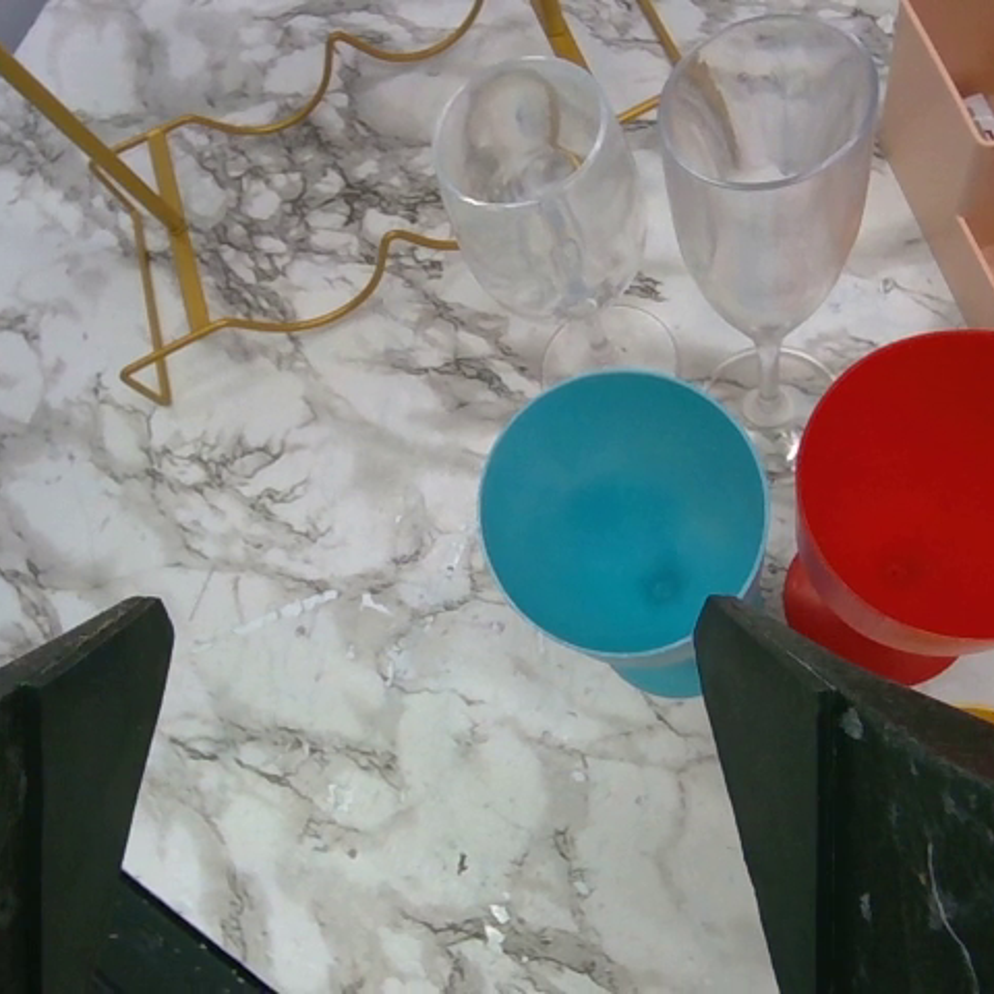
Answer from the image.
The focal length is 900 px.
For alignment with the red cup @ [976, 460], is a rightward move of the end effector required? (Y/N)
Y.
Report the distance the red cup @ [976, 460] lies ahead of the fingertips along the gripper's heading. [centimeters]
About 8.4 cm.
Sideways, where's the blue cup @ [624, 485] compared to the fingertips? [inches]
Right 2.4 in.
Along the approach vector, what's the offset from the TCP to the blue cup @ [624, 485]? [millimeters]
About 127 mm.
